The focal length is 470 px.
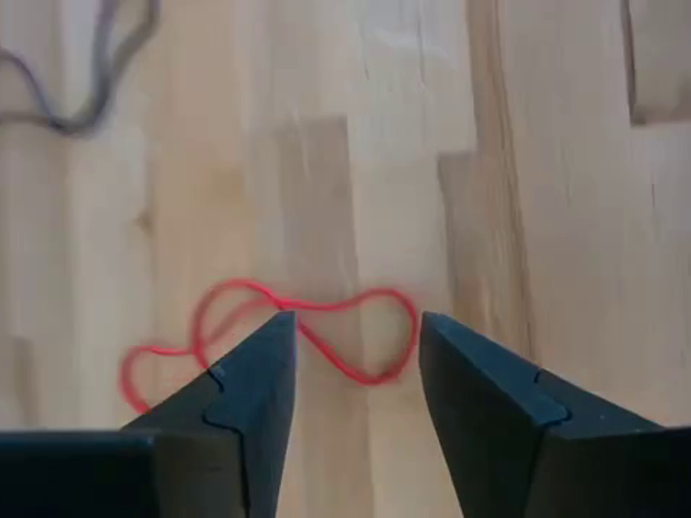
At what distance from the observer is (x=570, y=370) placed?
14.7cm

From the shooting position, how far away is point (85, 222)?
20.6cm

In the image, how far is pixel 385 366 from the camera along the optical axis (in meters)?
0.165

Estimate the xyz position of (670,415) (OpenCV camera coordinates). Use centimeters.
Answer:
(9.4, 4.5, 14.0)

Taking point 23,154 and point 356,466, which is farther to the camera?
point 23,154

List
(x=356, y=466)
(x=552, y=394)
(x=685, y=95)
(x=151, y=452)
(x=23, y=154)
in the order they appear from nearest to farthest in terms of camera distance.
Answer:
(x=151, y=452)
(x=552, y=394)
(x=685, y=95)
(x=356, y=466)
(x=23, y=154)

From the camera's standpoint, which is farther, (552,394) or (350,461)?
(350,461)

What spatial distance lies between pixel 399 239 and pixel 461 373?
0.274 feet

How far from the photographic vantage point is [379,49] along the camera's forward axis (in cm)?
16.6

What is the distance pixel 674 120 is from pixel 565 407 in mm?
115

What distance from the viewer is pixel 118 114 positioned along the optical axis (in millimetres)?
200

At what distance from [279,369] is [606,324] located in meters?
0.110

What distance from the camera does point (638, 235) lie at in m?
0.142

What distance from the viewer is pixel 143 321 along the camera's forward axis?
0.196 m

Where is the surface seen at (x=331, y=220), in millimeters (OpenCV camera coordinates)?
(-5, -14, 171)

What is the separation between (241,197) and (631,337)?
140 mm

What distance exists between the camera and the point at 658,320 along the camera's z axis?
14.1 cm
